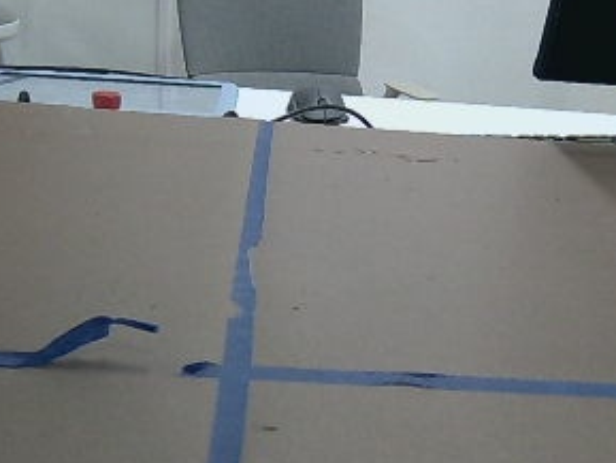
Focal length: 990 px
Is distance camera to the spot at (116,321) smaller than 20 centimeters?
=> no
